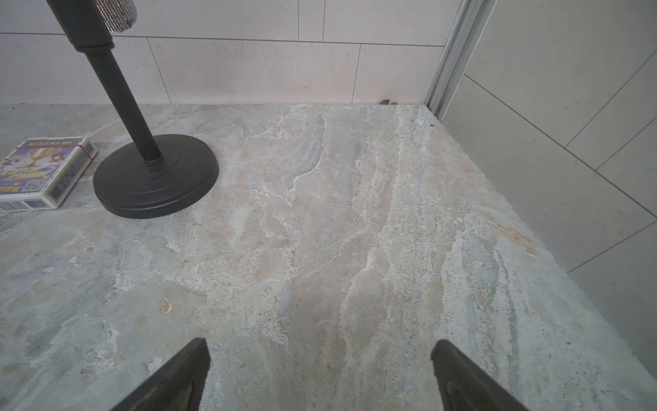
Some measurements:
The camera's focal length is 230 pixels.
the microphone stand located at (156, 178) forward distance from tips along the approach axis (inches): 6.6
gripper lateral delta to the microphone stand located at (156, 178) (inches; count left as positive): 6.7
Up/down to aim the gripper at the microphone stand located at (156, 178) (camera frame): up
